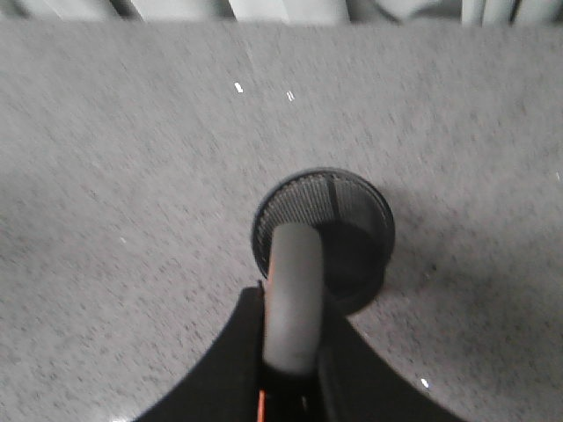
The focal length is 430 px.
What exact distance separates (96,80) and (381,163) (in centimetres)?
33.0

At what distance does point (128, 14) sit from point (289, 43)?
8.34 inches

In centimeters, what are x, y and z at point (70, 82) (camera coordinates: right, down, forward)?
(-24.2, -13.5, 49.1)

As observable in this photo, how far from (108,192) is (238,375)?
1.267 feet

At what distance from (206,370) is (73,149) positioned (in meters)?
0.44

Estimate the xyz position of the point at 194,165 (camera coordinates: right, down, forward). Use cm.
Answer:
(-8.7, -3.5, 41.6)

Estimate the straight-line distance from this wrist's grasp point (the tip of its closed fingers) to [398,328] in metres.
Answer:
0.23

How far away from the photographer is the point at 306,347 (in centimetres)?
7.9

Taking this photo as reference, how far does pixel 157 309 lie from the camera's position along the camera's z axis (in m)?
0.36

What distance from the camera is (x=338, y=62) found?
43.4 cm

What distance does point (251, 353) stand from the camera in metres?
0.08

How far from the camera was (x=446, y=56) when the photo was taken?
0.41 meters

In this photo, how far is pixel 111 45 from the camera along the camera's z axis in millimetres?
504

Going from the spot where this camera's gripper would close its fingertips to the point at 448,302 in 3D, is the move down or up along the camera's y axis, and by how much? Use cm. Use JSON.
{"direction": "down", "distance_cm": 4.4}

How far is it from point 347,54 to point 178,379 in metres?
0.34

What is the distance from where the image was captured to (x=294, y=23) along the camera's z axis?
18.38 inches

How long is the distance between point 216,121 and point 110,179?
119 millimetres

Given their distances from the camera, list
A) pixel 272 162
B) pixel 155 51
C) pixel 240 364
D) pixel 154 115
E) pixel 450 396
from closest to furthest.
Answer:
pixel 240 364 < pixel 450 396 < pixel 272 162 < pixel 154 115 < pixel 155 51

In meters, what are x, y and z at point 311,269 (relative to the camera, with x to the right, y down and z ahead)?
(0.005, 0.013, 0.082)

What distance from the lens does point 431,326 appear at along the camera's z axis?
12.62 inches

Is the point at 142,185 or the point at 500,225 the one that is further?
the point at 142,185

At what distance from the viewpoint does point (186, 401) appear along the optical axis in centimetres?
6.6

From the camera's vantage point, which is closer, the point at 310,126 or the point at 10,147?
the point at 310,126

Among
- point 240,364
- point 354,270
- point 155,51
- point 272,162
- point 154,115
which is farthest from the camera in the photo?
point 155,51

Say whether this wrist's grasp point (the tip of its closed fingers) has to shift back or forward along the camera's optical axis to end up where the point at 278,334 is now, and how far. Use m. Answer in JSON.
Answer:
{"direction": "back", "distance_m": 0.039}

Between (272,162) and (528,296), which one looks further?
(272,162)

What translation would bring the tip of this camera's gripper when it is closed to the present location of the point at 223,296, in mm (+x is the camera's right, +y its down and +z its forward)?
(-51, 47, 241)
